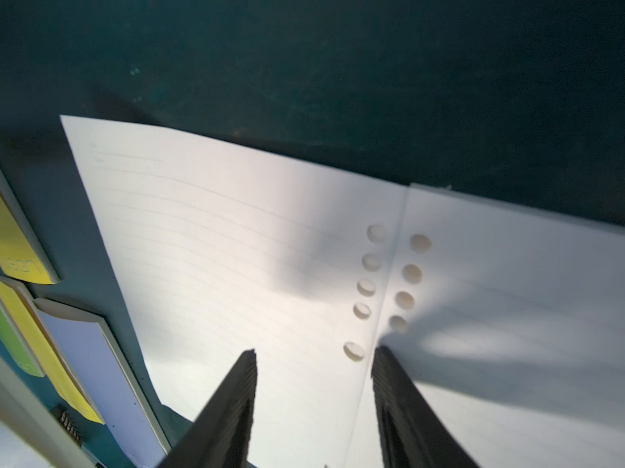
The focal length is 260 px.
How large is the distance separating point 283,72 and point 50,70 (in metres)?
0.128

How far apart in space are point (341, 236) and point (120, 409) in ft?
1.087

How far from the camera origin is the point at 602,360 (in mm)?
68

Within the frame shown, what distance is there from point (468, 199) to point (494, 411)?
6.4cm

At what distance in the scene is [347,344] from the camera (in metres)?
0.101

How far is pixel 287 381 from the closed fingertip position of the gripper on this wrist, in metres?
0.039

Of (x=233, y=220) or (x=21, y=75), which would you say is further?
(x=21, y=75)

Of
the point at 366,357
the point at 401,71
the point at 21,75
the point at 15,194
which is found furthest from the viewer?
the point at 15,194

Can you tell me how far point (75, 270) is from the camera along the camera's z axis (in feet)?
0.664

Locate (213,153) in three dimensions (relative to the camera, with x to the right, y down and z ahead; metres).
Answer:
(-0.036, -0.028, 0.095)

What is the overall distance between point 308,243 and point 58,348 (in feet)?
1.215

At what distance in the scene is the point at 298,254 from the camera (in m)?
0.096

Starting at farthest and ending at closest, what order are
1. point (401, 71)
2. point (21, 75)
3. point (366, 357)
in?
point (21, 75) > point (366, 357) > point (401, 71)

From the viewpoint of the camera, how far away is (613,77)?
0.049 meters

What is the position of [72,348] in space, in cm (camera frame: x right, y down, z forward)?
(-24.7, 10.9, 27.1)

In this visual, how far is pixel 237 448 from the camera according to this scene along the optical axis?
8.2cm

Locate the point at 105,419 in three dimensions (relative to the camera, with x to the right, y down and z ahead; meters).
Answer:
(-0.251, 0.210, 0.323)

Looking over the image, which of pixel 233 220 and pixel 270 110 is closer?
pixel 270 110

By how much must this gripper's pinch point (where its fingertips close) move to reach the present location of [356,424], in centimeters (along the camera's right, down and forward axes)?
(2.0, 3.0, 2.0)

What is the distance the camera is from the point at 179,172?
106 mm

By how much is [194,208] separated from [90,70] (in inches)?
2.81

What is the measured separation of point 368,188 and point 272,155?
0.033 meters

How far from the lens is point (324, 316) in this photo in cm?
10.1

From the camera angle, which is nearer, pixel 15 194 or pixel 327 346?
pixel 327 346

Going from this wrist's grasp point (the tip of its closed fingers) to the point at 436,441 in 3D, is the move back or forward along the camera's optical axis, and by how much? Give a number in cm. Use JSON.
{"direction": "back", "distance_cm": 4.0}

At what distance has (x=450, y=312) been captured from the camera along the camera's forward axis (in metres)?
0.077

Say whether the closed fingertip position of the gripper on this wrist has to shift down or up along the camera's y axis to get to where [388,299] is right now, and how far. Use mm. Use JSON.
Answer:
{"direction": "up", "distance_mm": 28}
